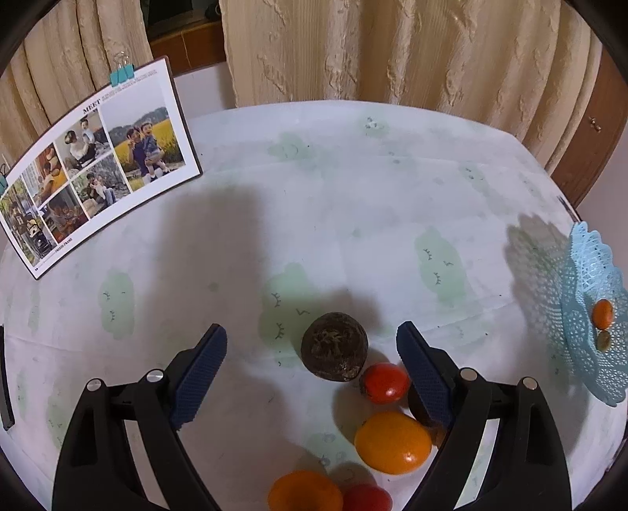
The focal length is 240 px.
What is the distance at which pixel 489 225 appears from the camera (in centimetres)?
20.1

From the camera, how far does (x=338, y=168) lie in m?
0.23

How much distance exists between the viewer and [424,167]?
0.789ft

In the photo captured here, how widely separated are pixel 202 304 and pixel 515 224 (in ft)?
1.07

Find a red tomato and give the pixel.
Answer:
(385, 382)

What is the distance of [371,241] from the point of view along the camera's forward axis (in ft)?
0.62

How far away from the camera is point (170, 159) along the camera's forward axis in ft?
0.67

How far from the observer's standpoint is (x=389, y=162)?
24.1 centimetres

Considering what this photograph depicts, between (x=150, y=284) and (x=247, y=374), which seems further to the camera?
(x=150, y=284)

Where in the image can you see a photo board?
(94,165)

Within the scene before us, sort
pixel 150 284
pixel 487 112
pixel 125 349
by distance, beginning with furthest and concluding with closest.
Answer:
1. pixel 487 112
2. pixel 150 284
3. pixel 125 349

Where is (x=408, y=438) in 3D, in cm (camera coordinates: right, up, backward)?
(4.8, -8.8, -8.8)

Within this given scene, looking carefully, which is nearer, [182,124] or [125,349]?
[125,349]

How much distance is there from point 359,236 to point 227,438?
0.576 feet

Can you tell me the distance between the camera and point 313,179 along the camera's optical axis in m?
0.22

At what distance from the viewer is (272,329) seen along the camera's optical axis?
5.99 inches

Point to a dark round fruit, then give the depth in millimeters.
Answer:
[334, 346], 127 millimeters

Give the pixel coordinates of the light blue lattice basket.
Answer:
(589, 315)

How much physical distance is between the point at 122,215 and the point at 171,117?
4.72 inches

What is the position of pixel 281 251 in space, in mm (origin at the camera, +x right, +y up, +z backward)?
(-23, 6, -183)

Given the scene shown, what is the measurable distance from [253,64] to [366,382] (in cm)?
57.0
